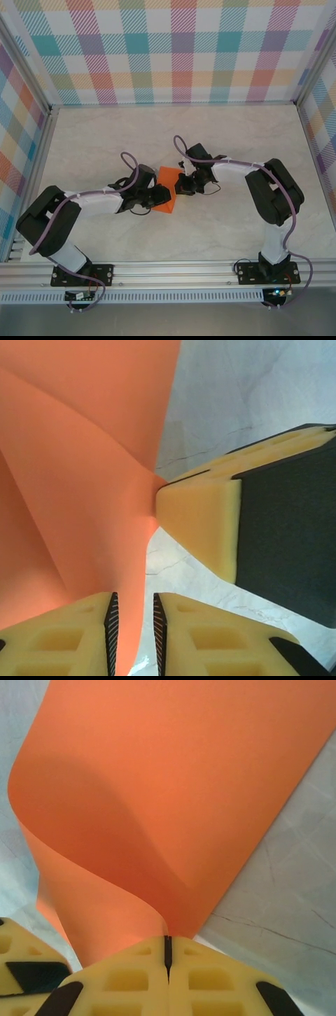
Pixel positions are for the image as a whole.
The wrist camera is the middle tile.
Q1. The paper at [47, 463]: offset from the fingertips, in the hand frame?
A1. Left 30 millimetres, up 38 millimetres, forward 27 millimetres

